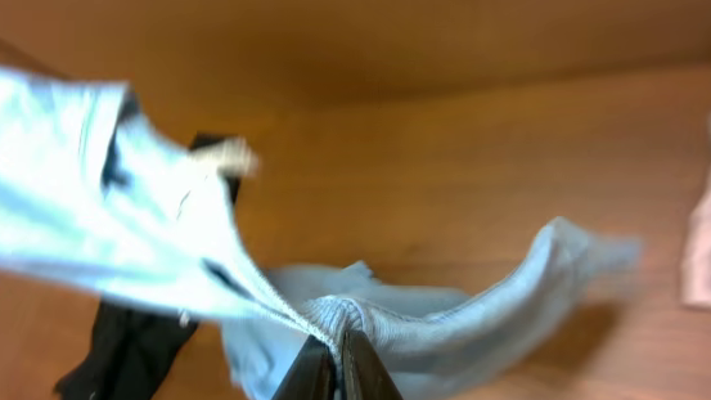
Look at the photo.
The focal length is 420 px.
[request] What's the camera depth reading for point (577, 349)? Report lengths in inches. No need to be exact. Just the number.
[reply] 17
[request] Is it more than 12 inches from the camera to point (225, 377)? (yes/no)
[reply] yes
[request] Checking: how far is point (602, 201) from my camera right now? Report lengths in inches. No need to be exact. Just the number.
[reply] 19
